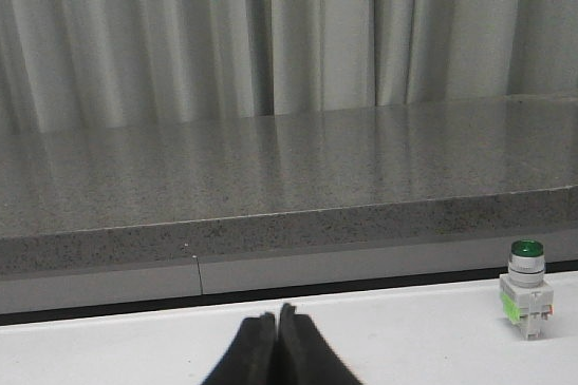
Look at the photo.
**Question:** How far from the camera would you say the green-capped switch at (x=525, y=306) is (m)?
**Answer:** around 0.432 m

